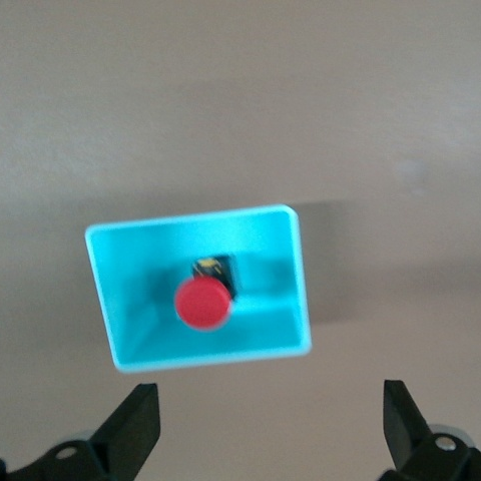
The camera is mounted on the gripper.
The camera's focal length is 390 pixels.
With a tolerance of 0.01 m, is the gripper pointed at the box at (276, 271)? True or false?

false

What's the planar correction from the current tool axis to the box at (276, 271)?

left by 0.009 m, up by 0.024 m

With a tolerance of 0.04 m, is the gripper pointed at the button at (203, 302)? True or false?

false

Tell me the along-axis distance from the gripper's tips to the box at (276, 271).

about 0.178 m

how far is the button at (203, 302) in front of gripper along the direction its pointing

about 0.101 m

